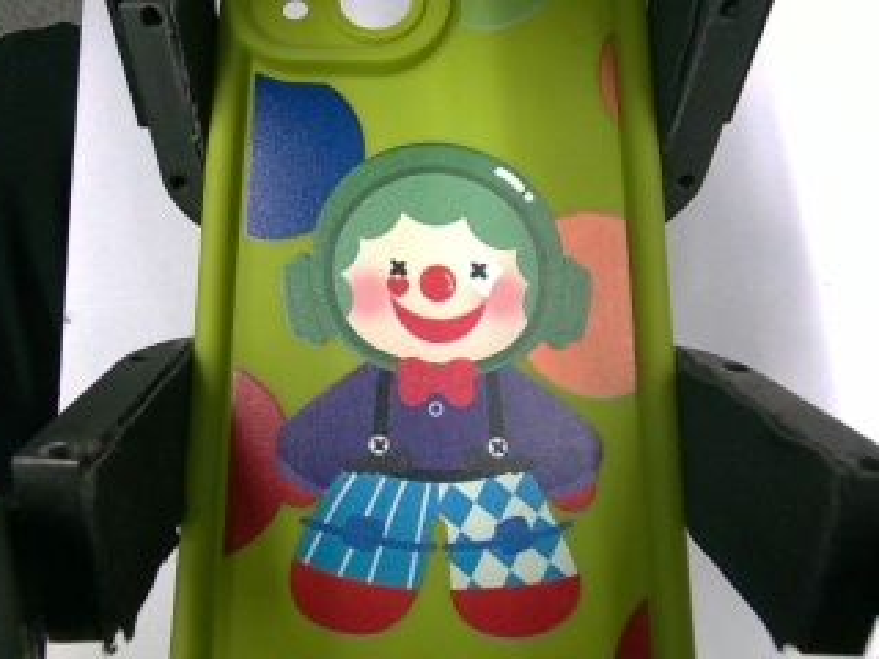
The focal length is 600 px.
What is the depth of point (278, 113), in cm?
8.7
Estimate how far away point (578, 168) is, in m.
0.085
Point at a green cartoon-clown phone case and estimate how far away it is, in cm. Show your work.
Position in the image: (435, 484)
Endpoints: (199, 329), (668, 329)
Apparent span = 668 − 199 = 469 px
Real span ≈ 6.3 cm
Depth = focal length × real span ÷ apparent span = 600 × 6.3 ÷ 469 = 8.1 cm
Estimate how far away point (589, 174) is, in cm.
8.5
